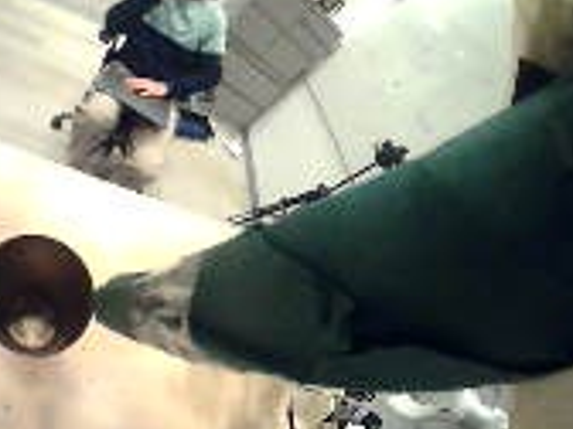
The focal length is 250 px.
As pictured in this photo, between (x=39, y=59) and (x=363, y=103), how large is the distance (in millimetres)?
2231

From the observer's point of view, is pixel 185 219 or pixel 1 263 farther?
pixel 185 219

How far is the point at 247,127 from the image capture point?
2.50 meters

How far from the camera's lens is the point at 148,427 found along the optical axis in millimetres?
340

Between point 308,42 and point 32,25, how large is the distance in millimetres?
2201

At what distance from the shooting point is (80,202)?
0.42 meters

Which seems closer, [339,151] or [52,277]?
[52,277]

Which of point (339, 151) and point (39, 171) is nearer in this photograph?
point (39, 171)

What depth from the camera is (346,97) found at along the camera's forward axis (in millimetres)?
1798

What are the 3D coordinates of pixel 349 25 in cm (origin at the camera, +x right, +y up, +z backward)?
(63.3, 165.5, -193.9)

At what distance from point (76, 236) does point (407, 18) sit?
236.2 cm

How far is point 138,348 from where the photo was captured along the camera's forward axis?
0.40 m

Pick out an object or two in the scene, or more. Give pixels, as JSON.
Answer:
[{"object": "wrap", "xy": [431, 263]}]

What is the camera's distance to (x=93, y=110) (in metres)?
0.59

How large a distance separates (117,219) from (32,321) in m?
0.28

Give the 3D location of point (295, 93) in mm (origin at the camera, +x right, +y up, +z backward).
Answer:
(107, 1083, -2172)

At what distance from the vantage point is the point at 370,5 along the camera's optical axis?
182.5 cm

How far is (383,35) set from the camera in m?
1.68
